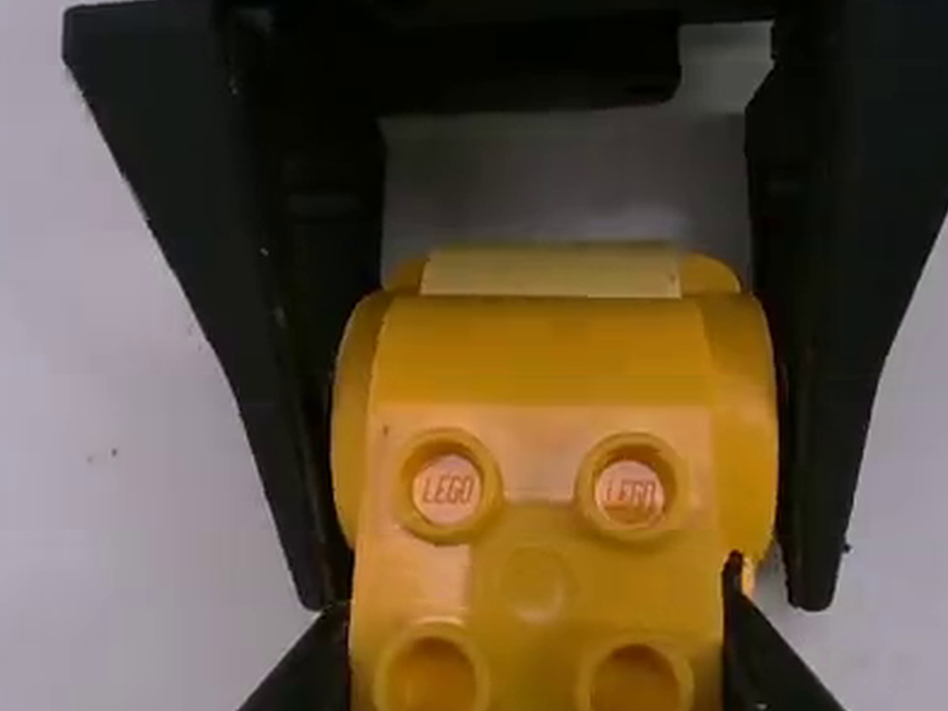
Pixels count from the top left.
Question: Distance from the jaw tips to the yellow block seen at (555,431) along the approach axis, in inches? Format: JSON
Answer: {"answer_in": 0.2}

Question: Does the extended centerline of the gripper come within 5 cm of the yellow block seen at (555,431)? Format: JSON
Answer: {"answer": true}

